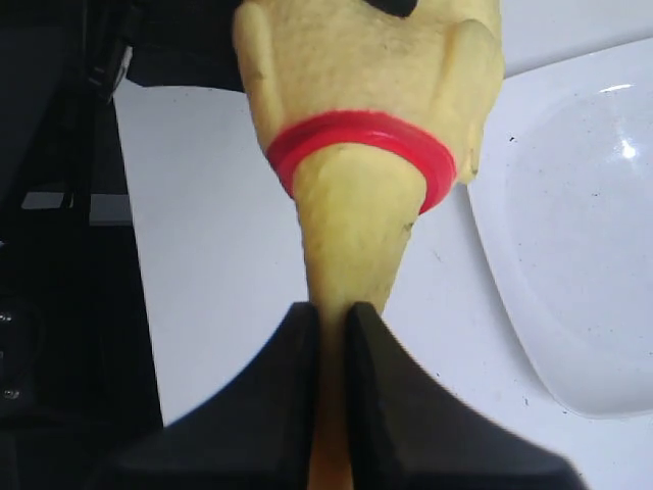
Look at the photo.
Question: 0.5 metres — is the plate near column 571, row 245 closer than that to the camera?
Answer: Yes.

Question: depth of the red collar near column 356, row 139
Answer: Approximately 0.131 metres.

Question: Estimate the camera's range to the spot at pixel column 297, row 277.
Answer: Approximately 0.364 metres.

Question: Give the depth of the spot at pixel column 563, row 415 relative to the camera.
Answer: Approximately 0.332 metres.

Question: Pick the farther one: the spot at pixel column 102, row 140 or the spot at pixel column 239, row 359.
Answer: The spot at pixel column 102, row 140.

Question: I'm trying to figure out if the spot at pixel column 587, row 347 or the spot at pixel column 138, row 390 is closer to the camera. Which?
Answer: The spot at pixel column 587, row 347.

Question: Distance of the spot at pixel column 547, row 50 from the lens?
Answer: Approximately 0.377 metres.

